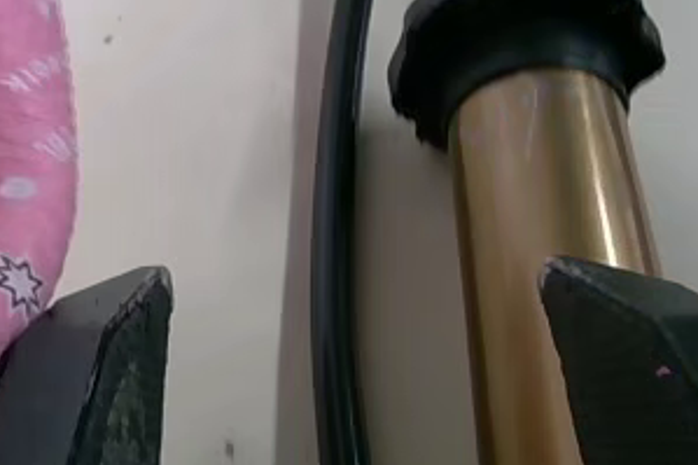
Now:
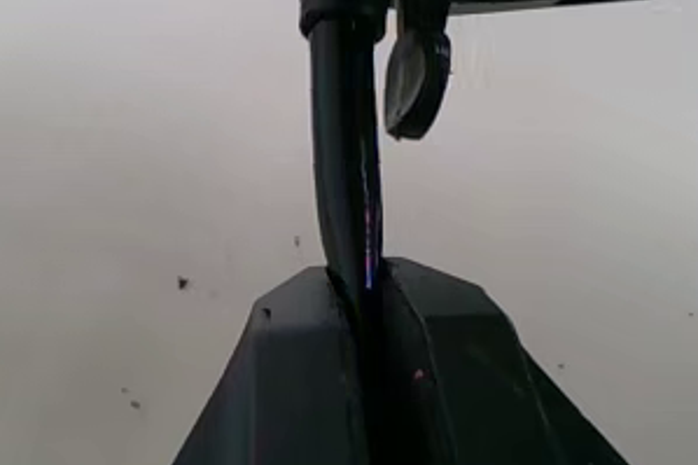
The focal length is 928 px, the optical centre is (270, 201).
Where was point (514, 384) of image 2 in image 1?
on the gripper
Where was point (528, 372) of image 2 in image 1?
on the gripper
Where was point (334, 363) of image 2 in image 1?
on the gripper
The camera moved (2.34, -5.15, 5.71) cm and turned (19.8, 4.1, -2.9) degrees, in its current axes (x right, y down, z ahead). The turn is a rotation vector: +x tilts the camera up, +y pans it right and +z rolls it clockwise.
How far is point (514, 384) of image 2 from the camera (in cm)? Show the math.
Match in image 1: it moves with the camera, so can't triangulate
Depth ≈ 6.9 cm
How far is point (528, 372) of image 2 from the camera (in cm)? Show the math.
Match in image 1: it moves with the camera, so can't triangulate
Depth ≈ 7.1 cm
